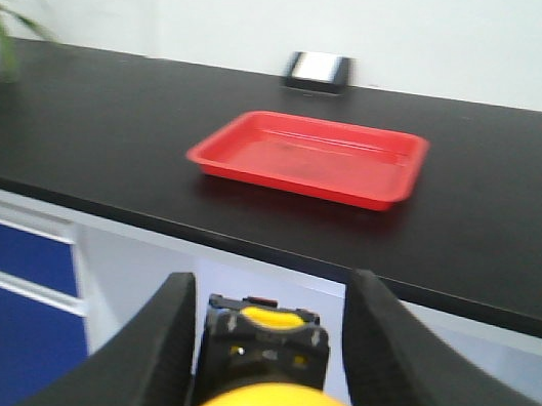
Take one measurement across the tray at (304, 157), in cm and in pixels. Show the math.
Actual span ≈ 34.0 cm
Endpoints: (203, 141), (416, 175)
Span in the image = √((416 − 203)² + (175 − 141)²) = 216 px
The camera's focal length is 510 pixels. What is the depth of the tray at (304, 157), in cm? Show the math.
Distance from the camera = focal length × actual span / span in the image = 510 × 34.0 / 216 = 80.3 cm
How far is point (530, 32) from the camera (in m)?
1.076
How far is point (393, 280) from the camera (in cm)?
57.4
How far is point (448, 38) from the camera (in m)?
1.144
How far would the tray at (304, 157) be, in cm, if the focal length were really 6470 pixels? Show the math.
Distance from the camera = focal length × actual span / span in the image = 6470 × 34.0 / 216 = 1018.4 cm
